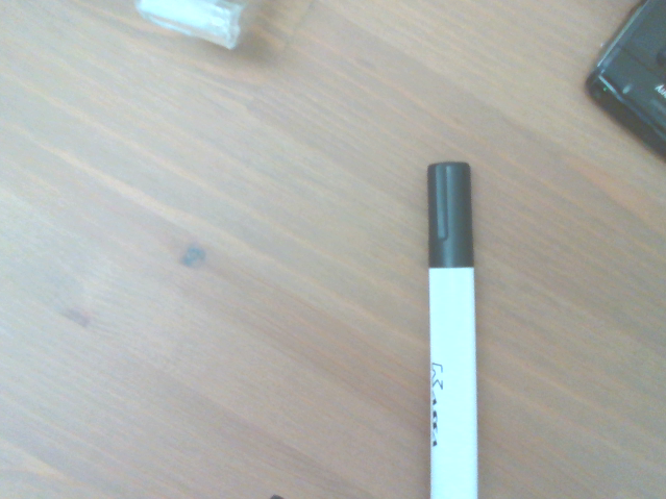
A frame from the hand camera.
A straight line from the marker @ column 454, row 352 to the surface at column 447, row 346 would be 0.3 cm long.
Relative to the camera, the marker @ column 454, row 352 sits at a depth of 22.6 cm.
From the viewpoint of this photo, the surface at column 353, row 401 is 23.7 cm away.
